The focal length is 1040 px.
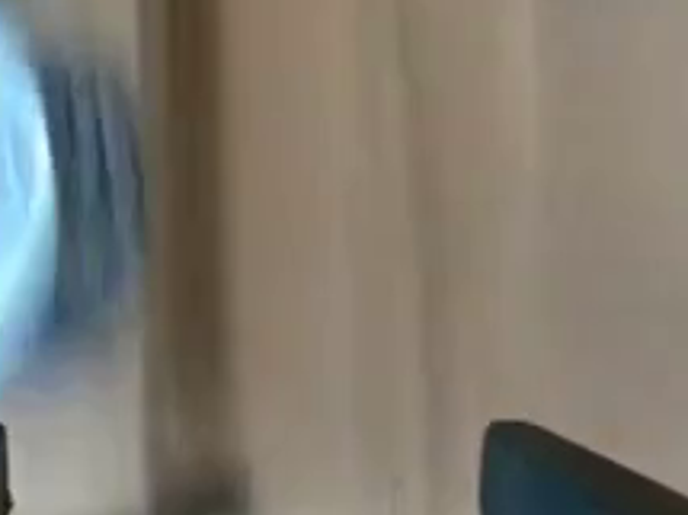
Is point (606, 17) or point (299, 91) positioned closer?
point (606, 17)

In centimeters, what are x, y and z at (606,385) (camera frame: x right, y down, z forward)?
(5.2, 2.7, 22.4)

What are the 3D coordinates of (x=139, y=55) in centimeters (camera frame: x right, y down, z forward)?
(-4.5, -4.4, 22.5)

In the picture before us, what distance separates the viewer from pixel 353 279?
25.0 cm

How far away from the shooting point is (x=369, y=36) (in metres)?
0.249

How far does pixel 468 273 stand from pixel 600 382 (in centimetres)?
3.6

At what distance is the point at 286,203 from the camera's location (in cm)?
25.9

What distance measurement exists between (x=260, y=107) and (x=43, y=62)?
2.80 inches

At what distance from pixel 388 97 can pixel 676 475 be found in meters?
0.102

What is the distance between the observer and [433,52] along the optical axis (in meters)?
0.242

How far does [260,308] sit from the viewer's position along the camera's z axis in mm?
261

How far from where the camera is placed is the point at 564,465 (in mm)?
97

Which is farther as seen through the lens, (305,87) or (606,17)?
(305,87)

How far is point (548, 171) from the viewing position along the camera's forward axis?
9.07 inches

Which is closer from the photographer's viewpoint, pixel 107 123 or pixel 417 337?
pixel 107 123

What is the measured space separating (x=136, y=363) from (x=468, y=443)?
0.249ft

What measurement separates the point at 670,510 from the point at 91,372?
16.3cm

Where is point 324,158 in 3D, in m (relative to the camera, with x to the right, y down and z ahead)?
(-0.006, -0.024, 0.254)

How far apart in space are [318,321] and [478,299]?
1.58 inches

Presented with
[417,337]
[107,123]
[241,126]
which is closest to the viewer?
[107,123]

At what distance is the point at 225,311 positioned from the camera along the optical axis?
0.266 metres

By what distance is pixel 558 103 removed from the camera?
23.0cm

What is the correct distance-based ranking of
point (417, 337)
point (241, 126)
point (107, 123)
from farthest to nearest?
1. point (241, 126)
2. point (417, 337)
3. point (107, 123)
